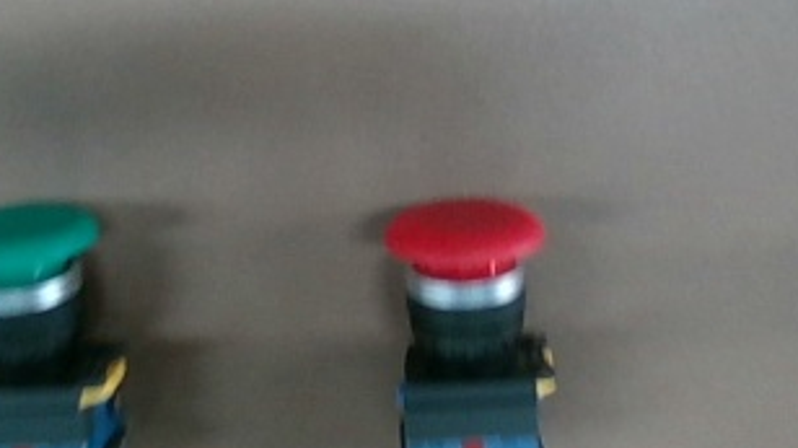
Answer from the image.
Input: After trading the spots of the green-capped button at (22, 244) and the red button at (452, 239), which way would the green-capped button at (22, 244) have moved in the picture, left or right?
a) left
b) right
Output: b
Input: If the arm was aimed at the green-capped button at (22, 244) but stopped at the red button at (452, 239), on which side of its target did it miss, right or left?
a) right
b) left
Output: a
